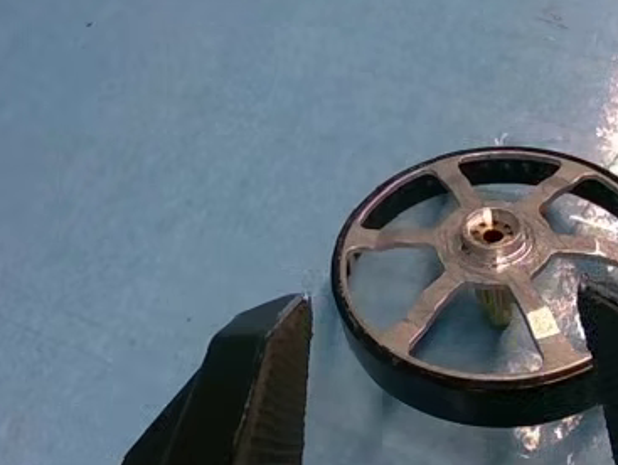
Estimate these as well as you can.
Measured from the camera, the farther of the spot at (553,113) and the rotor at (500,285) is the spot at (553,113).
